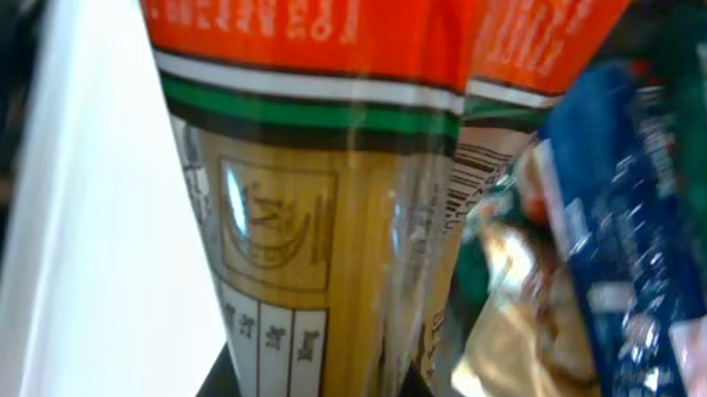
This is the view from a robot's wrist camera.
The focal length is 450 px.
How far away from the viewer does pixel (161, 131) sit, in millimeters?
Approx. 406 mm.

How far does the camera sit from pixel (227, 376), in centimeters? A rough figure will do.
Approx. 7 cm.

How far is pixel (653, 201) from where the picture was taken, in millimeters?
Approx. 284 mm.

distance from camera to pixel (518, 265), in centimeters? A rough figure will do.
Approx. 36 cm.

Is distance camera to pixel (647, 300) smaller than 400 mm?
Yes.

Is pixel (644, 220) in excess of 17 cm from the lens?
Yes.

